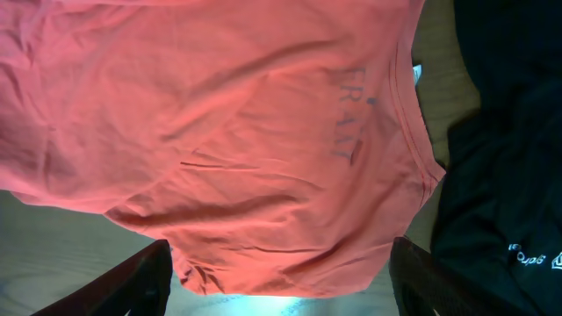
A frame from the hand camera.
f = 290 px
| the black garment at (496, 242) forward offset from the fingertips along the approach axis | 15.5 centimetres. |
| the black garment at (496, 242) sideways correction | Right: 22.1 centimetres. |
